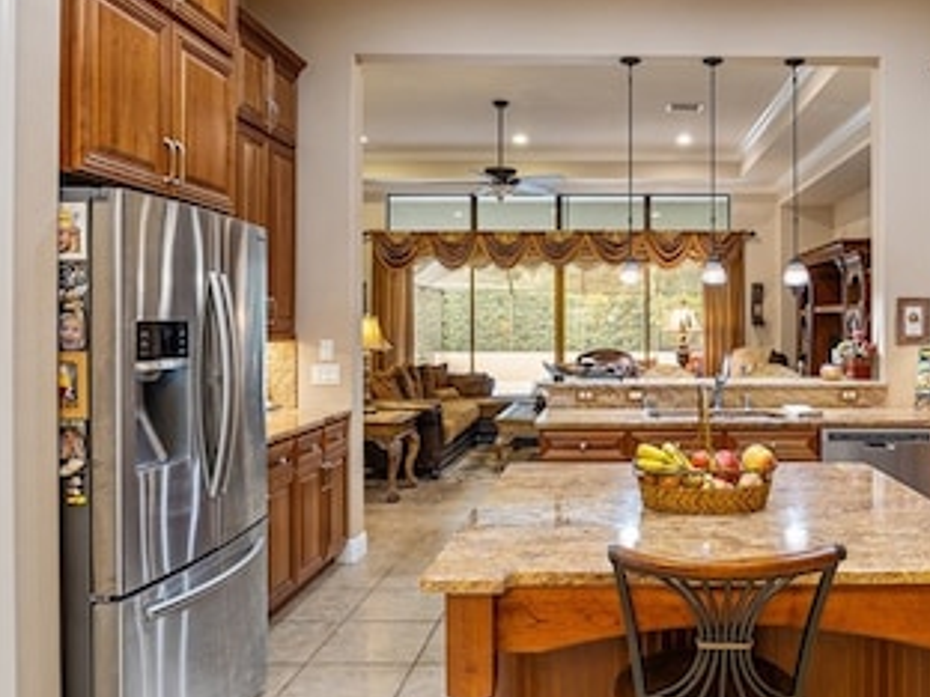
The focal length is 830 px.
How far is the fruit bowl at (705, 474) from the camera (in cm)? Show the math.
Opposite edges: (632, 465), (776, 468)
Physical size ≈ 38.2 cm
Size in pixels = √((776 - 632)² + (468 - 465)²) = 144 px
Distance = focal length · physical size / size in pixels = 830 · 38.2 / 144 = 220.2 cm
